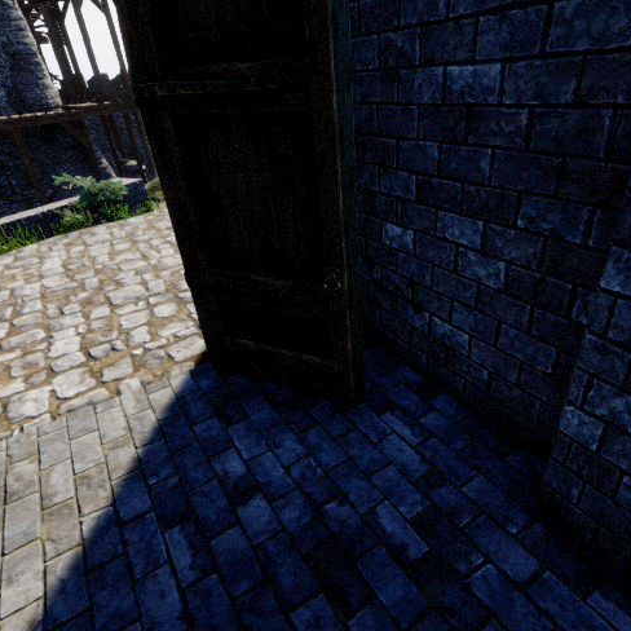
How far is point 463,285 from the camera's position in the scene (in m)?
2.55

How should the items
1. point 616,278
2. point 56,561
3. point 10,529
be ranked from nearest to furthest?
point 616,278, point 56,561, point 10,529

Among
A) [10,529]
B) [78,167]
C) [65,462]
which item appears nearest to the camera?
[10,529]

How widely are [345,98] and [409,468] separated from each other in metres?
2.10

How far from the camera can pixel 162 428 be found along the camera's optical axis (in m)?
3.03

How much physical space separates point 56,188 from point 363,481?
2595 centimetres

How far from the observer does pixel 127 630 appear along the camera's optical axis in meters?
1.88

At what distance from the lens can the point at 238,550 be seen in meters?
2.15

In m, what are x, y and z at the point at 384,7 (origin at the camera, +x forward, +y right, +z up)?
(2.43, 0.41, 1.77)

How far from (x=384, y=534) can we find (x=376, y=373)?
4.59ft

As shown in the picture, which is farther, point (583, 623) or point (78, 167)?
point (78, 167)

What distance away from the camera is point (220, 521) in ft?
7.59

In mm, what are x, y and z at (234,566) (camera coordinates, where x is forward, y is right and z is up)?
(2077, -401, -1276)

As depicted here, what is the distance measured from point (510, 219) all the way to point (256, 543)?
2.17 metres

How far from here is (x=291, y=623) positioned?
1816 mm

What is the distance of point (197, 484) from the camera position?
256cm

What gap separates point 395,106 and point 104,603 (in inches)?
123

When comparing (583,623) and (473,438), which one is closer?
(583,623)

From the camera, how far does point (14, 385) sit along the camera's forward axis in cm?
374

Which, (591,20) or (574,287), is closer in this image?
(591,20)

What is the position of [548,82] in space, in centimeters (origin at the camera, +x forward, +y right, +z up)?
(176, 101, 100)

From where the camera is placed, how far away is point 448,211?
248cm

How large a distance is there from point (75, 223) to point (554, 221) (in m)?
9.13
